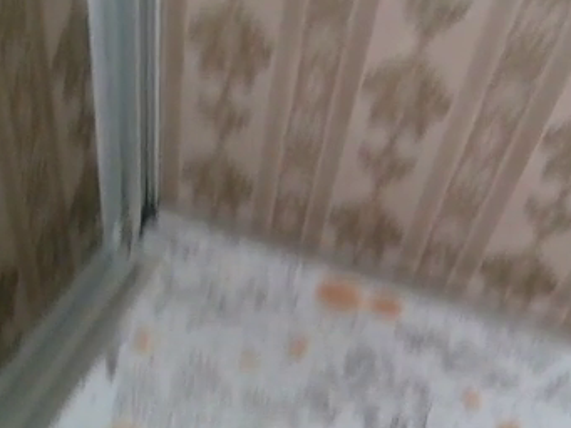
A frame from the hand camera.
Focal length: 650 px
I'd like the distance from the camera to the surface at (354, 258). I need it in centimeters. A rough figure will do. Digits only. 59
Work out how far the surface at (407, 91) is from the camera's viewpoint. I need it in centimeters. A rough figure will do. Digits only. 50
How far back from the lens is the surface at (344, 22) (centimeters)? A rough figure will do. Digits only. 48
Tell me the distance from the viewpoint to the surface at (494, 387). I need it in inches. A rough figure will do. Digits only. 20
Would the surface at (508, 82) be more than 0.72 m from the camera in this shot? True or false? false
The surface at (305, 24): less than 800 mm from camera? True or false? true
